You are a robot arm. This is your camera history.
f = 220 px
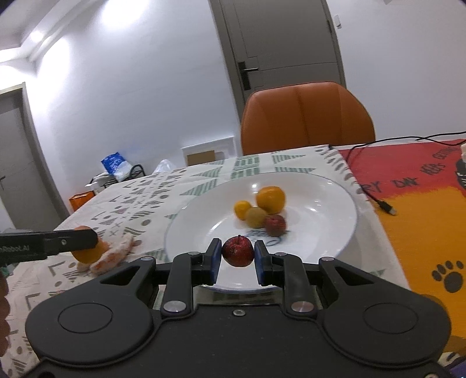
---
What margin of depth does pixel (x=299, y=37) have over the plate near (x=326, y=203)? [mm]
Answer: 1053
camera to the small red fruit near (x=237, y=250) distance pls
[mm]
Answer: 119
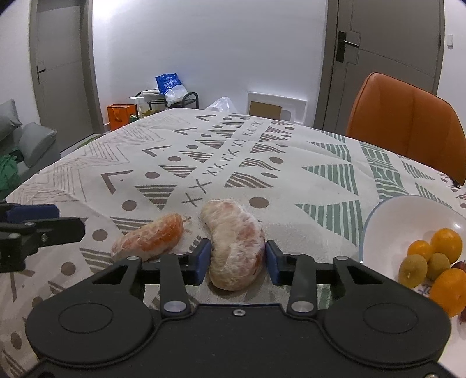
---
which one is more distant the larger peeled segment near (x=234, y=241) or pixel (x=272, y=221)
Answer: pixel (x=272, y=221)
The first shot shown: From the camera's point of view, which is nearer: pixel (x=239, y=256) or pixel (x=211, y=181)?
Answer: pixel (x=239, y=256)
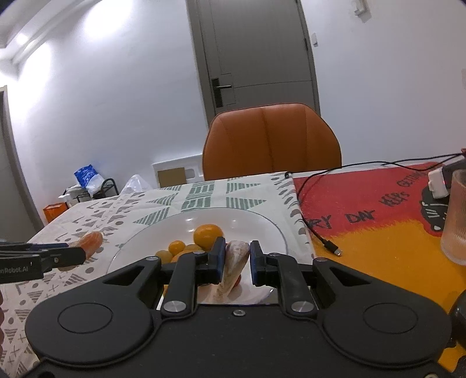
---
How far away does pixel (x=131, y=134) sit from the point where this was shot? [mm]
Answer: 1664
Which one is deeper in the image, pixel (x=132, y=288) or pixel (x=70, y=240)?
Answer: pixel (x=70, y=240)
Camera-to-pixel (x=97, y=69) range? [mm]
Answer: 1408
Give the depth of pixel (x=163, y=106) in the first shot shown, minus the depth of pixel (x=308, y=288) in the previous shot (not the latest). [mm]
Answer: 1594
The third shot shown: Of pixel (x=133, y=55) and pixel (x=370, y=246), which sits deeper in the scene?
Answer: pixel (x=133, y=55)
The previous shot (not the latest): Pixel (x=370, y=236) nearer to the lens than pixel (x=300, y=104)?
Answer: Yes.
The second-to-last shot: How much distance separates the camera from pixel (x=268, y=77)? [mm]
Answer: 1454
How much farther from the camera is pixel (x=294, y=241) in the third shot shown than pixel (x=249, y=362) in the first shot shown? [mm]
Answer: 216
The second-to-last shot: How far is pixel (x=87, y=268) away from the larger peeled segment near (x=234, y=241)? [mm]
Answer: 130
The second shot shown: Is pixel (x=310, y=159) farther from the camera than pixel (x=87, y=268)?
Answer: Yes.
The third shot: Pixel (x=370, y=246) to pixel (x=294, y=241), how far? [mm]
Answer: 104
